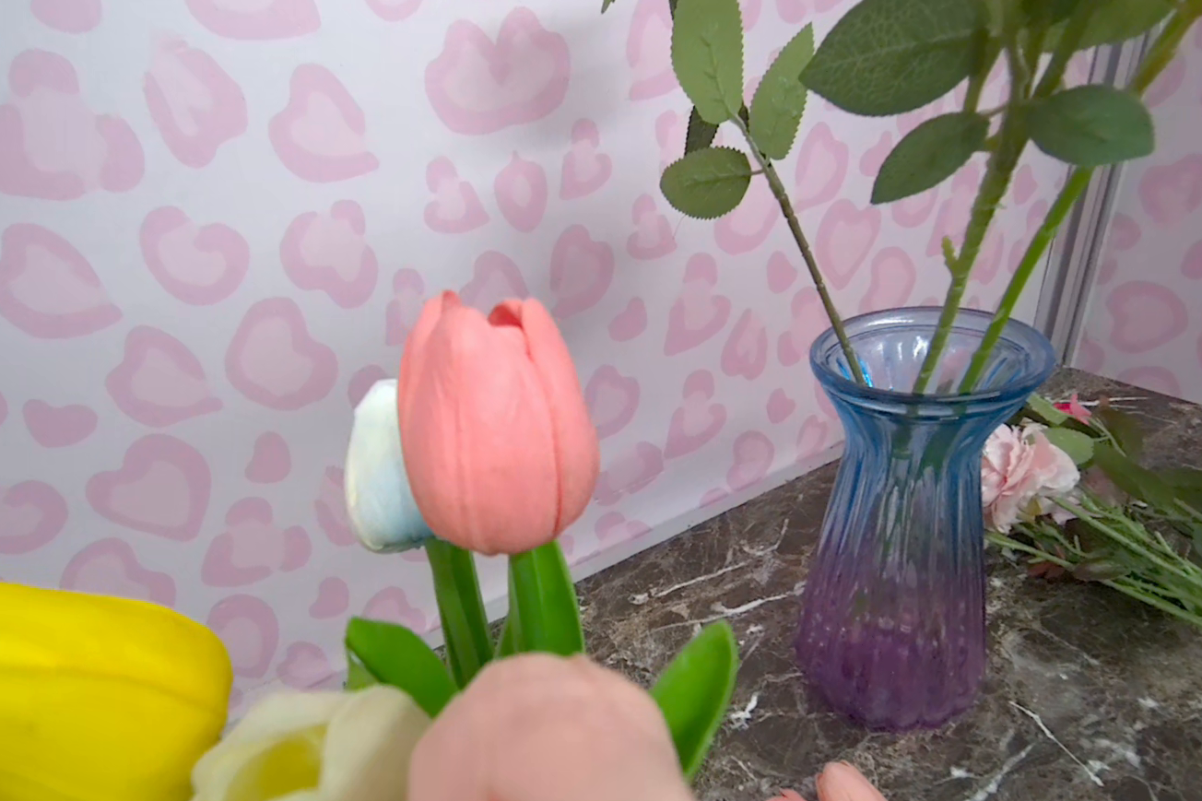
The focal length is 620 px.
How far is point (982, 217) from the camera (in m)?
0.195
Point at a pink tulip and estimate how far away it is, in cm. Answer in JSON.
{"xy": [493, 412], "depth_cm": 9.6}
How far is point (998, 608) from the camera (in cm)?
44.2
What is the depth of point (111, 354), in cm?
38.6
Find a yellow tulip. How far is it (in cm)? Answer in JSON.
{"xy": [63, 719], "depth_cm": 8.9}
